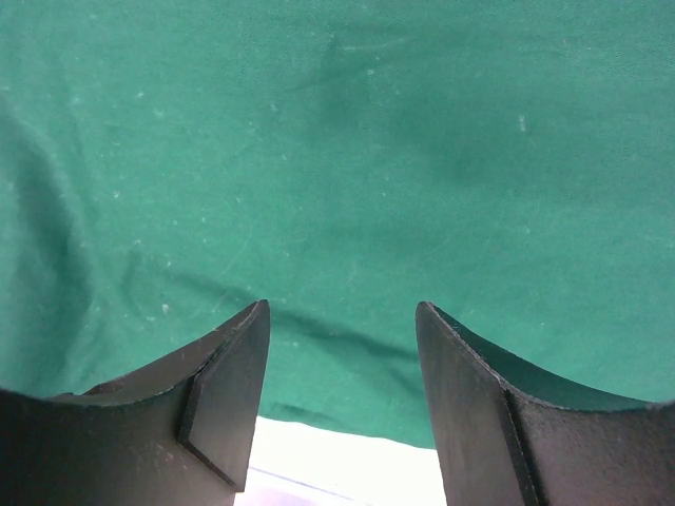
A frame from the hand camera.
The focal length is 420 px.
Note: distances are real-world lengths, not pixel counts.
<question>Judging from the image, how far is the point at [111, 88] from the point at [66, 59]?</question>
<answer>2.4 cm.</answer>
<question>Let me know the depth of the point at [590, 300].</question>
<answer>21.7 cm.</answer>
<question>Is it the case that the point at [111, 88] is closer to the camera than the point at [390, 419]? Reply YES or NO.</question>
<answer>YES.</answer>
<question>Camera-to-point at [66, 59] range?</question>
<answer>20.1 cm.</answer>
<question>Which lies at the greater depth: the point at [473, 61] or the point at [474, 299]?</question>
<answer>The point at [474, 299].</answer>
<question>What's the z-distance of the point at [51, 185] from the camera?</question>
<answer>25.6 cm.</answer>
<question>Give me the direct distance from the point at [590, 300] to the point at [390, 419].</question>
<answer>17.5 cm.</answer>
